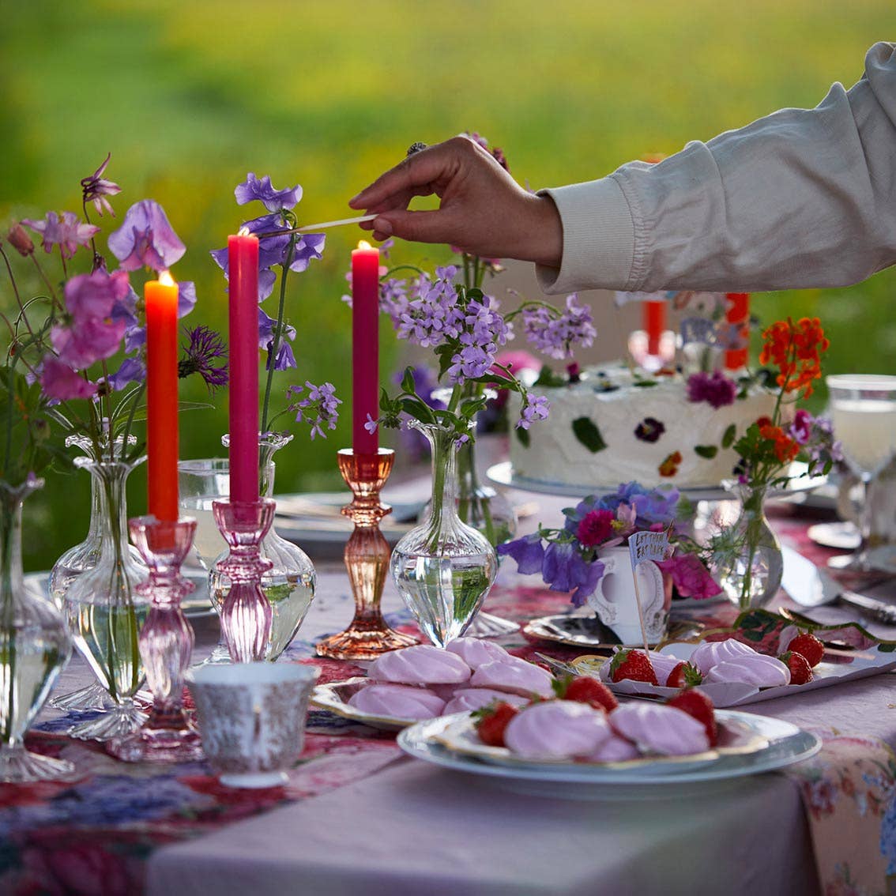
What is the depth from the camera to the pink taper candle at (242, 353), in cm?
225.7
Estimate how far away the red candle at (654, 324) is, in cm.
391.6
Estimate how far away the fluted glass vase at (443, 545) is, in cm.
242.9
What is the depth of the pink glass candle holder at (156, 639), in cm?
217.3
